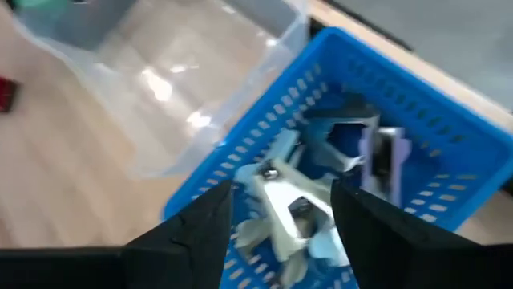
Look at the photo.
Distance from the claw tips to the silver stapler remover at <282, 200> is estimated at 40 millimetres.
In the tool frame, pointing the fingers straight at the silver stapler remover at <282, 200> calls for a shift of 1 millimetre right and 26 millimetres down.
